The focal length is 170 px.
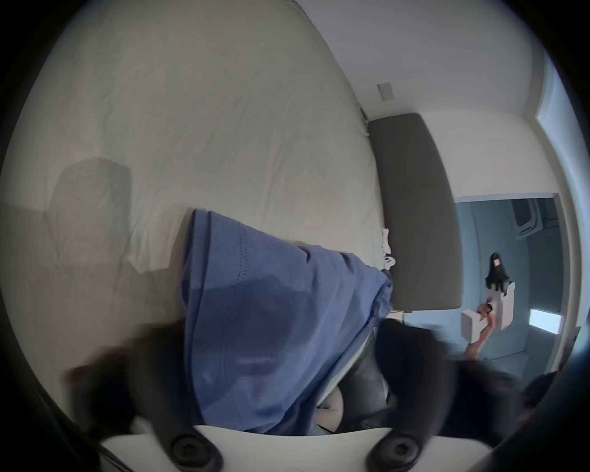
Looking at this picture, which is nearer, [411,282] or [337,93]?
[337,93]

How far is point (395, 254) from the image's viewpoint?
93.5cm

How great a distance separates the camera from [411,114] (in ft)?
3.282

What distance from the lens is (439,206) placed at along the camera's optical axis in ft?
2.689

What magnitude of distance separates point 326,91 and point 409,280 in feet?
3.250

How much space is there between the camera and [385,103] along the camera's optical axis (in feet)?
3.367

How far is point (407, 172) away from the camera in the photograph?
975 millimetres

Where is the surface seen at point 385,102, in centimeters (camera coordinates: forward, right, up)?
(101.6, 73.3, 108.8)

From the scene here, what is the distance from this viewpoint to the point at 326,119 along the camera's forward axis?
31.1 cm

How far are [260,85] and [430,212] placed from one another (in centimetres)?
110.8

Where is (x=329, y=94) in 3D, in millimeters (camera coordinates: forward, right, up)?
(371, 95, 393)

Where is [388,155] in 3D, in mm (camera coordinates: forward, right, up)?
(1074, 682, 595)

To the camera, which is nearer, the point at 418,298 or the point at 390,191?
the point at 418,298

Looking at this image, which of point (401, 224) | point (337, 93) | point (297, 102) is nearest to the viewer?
point (297, 102)

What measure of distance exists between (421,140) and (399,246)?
82.8 cm

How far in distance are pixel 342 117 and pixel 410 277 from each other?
35.14 inches

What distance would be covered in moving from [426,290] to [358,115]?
108.4 centimetres

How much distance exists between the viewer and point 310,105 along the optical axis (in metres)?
0.254

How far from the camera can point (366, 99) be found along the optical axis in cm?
103.4

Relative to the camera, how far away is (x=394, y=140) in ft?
3.496

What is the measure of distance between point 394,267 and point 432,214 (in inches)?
15.89

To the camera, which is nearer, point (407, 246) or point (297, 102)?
point (297, 102)

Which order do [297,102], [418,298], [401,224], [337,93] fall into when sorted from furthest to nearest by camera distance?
1. [401,224]
2. [418,298]
3. [337,93]
4. [297,102]
